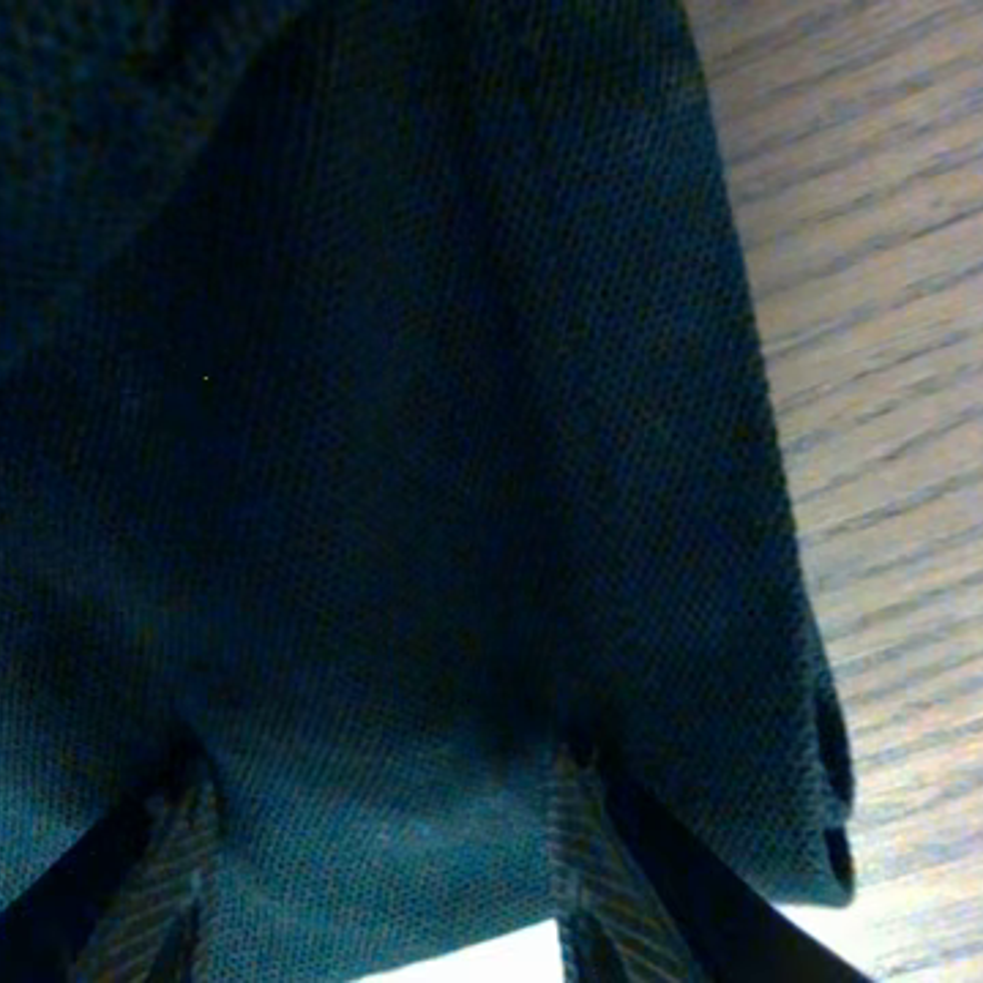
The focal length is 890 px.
(1) Is the fabric at x=137, y=372 less than 7 cm from the gripper's fingertips?
(1) No
(2) Yes
Solution: (2)
